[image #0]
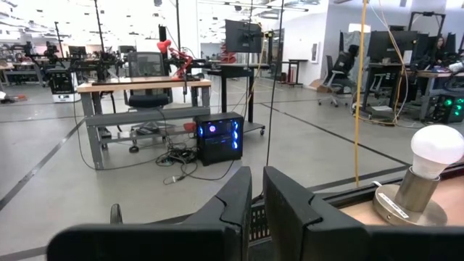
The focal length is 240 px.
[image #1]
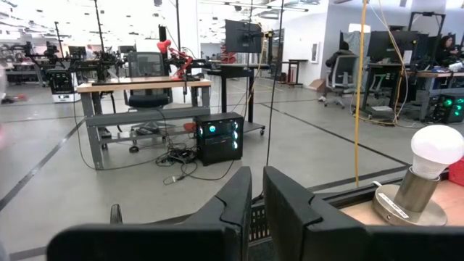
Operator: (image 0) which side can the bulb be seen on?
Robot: Right
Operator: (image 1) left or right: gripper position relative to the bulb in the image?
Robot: Left
